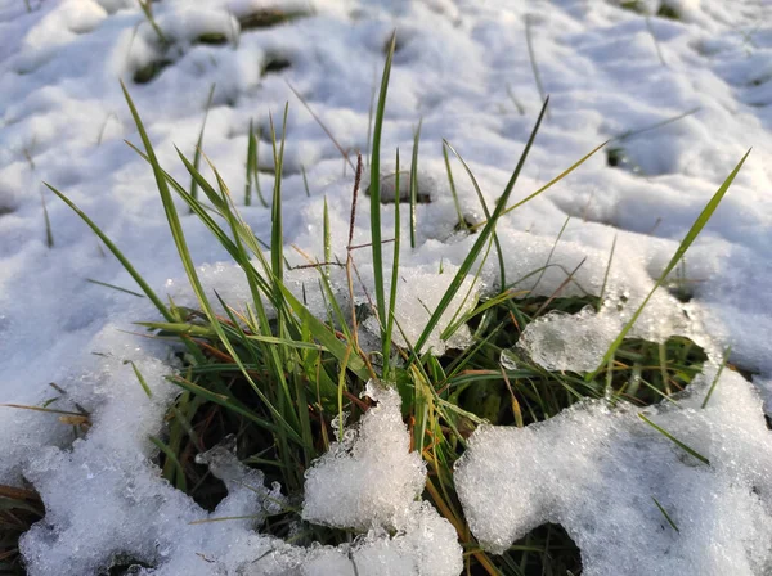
What's the span of the green grass blade located at [191, 265] along its longest direction (meters)? Tell me briefly. Approximately 0.136 metres.
the icy snow chunk located at [367, 472] broader than 0.02 metres
Reply YES or NO. YES
